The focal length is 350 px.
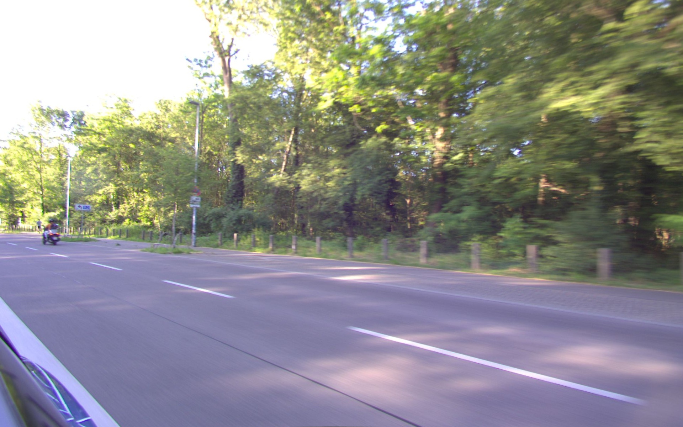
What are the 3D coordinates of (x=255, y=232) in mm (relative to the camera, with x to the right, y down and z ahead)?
(-4580, 1102, 20187)

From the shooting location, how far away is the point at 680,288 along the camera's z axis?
7.97 meters

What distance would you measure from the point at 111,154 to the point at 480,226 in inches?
1809

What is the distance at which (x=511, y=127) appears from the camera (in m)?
9.38

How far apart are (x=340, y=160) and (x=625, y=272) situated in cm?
1373

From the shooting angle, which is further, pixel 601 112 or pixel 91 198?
pixel 91 198

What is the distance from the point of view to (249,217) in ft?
73.1

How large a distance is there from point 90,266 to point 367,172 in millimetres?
11426

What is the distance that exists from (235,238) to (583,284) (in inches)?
744

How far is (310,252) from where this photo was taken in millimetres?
17188

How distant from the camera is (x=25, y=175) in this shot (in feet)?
171

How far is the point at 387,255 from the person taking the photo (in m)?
13.3

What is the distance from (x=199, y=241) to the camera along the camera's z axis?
24208mm

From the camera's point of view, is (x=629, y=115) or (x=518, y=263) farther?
(x=518, y=263)

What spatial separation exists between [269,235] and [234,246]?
2379mm

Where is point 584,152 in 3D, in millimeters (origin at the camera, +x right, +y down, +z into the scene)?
(7459, -1741, 10649)

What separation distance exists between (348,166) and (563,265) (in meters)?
11.9

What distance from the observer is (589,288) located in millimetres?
8125

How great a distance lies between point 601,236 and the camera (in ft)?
31.0

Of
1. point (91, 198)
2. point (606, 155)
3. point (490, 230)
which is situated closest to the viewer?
point (606, 155)

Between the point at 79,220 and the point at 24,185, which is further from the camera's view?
the point at 24,185

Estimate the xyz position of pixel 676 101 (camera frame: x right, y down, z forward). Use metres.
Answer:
(7.85, -2.49, 8.19)

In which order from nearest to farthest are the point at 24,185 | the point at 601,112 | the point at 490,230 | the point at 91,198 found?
the point at 601,112, the point at 490,230, the point at 91,198, the point at 24,185
